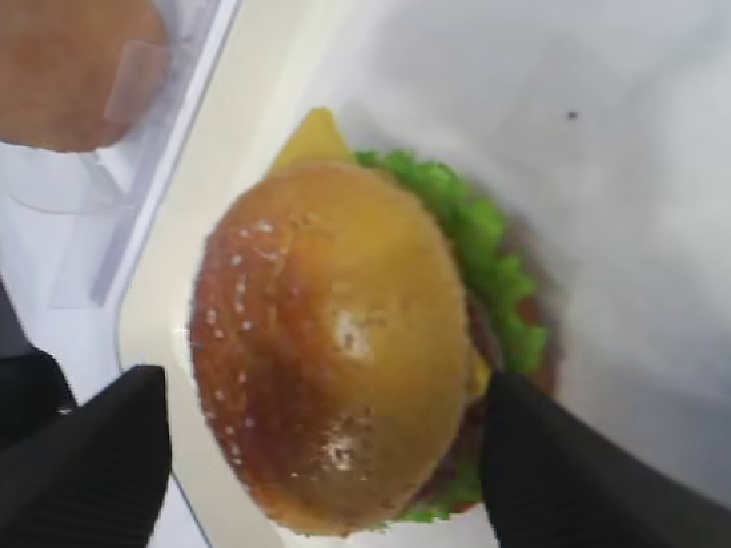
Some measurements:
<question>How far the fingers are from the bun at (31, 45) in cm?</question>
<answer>22.9</answer>
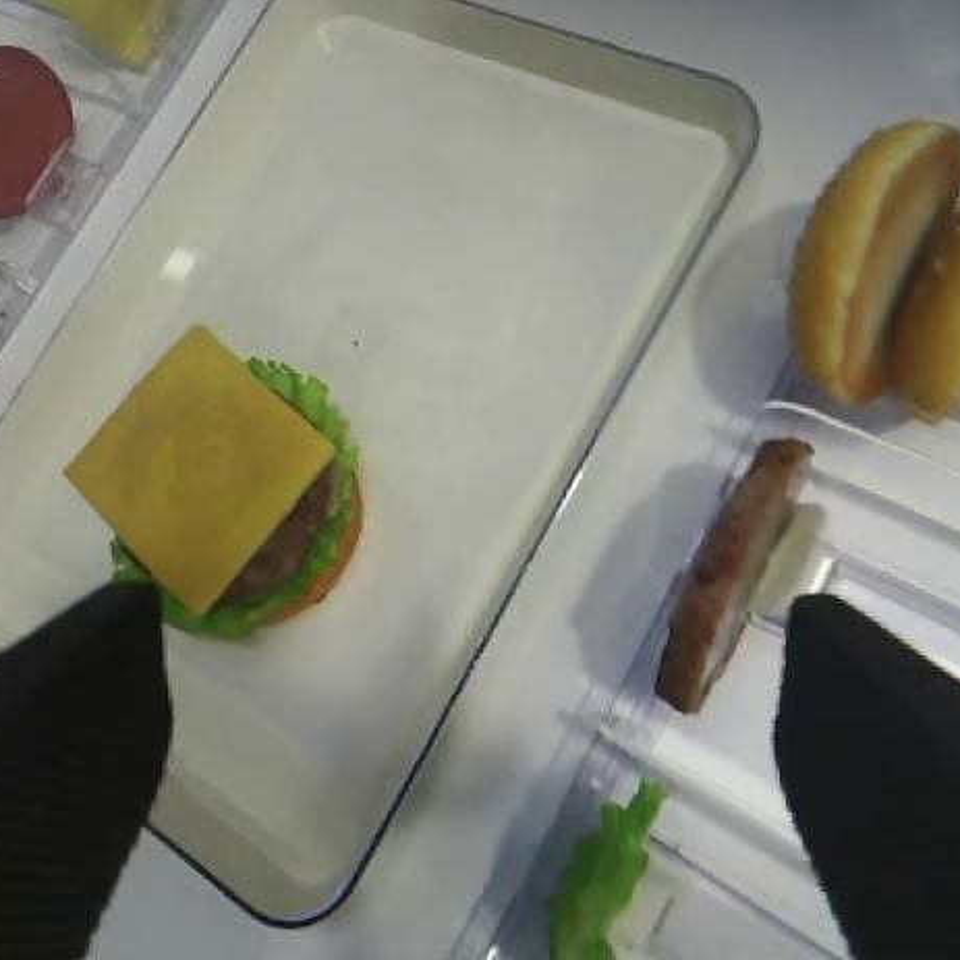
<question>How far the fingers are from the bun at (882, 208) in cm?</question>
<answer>23.4</answer>
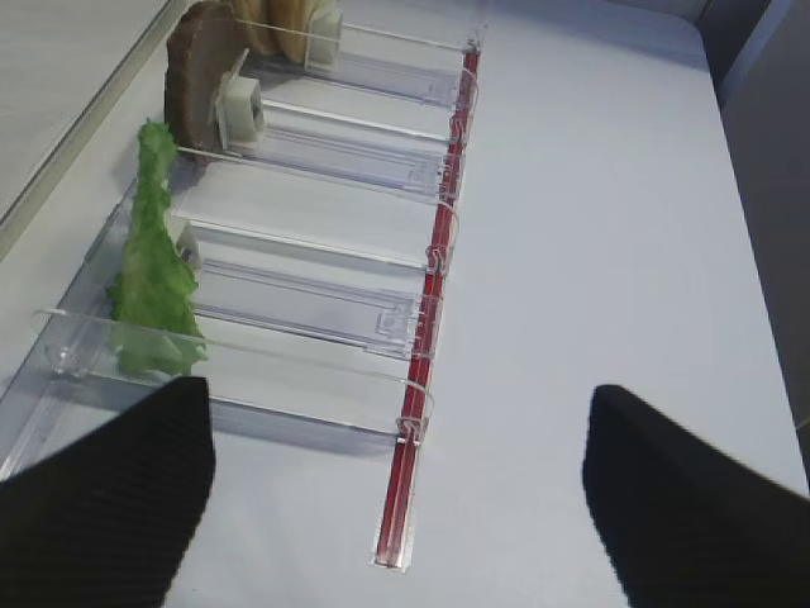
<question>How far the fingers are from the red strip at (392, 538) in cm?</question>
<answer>17.3</answer>
